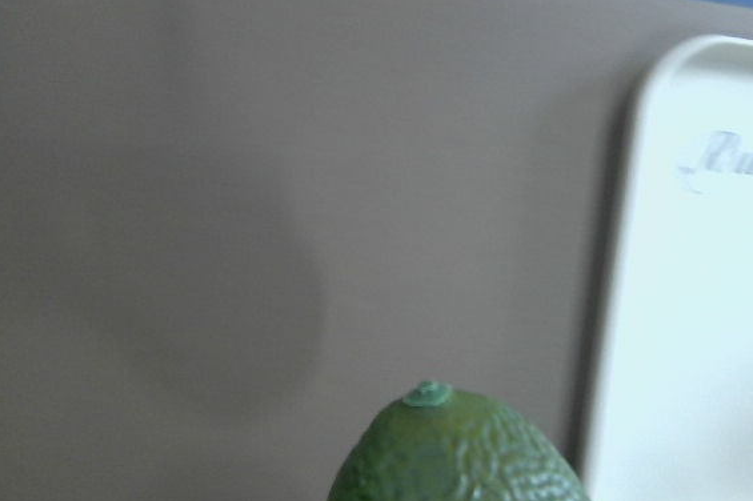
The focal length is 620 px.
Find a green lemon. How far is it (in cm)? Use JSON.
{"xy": [451, 485], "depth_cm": 11.9}
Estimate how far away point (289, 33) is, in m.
0.22
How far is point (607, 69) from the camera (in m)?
0.25
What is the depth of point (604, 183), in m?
0.26
